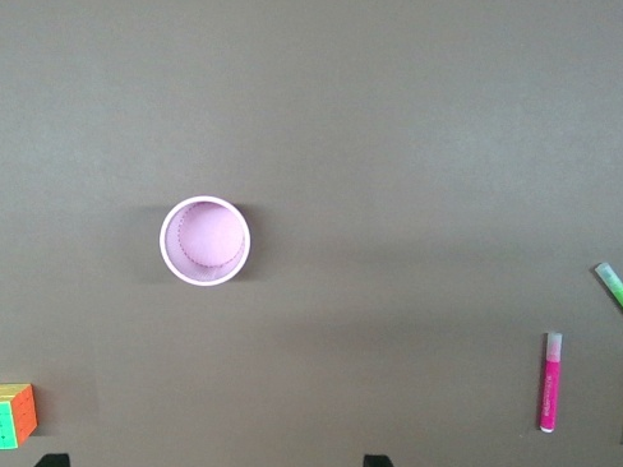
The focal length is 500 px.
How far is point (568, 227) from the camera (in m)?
0.593
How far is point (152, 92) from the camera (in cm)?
55.5
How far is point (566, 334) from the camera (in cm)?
62.1
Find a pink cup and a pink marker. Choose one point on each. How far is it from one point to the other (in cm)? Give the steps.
Pink cup: at (203, 232), depth ≈ 57.9 cm
Pink marker: at (553, 338), depth ≈ 61.8 cm
Difference across the image ≈ 45.5 cm
Depth difference = 61.8 - 57.9 = 3.9 cm
Distance = sqrt(difference across the image^2 + depth difference^2) = sqrt(45.5^2 + 3.9^2) = 45.7 cm
